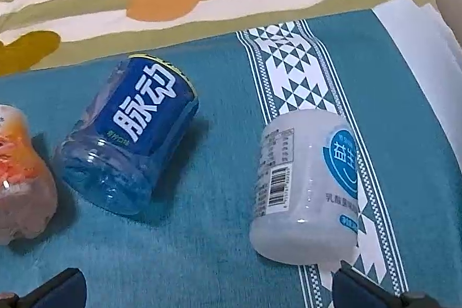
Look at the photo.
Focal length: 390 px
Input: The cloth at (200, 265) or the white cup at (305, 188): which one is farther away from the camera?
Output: The cloth.
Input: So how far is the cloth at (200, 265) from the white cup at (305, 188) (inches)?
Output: 3.3 inches.
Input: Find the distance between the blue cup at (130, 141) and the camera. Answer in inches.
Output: 8.3 inches.
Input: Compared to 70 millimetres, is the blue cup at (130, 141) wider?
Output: No.
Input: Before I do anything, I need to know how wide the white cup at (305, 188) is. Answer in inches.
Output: 2.2 inches.
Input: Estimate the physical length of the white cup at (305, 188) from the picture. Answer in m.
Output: 0.090 metres.
